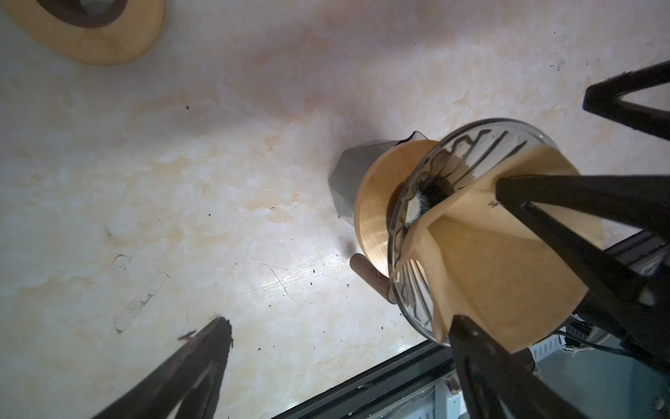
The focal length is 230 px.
Sideways bump of the brown paper coffee filter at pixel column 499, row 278 with the gripper: trailing edge is left or right, camera view? Return JSON. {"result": "left"}
Would the round wooden collar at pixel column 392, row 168 have a bigger row number than the brown paper coffee filter in an image array where row 0 is the top? Return JSON. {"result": "no"}
If you're looking at the round wooden collar in the image and want to look at the brown paper coffee filter next, which way do you shift your gaze, left or right? Return JSON. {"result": "right"}
With y growing downward, would a filter keeping objects whose y is smaller than the y of the round wooden collar keep the brown paper coffee filter? Return JSON. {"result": "no"}
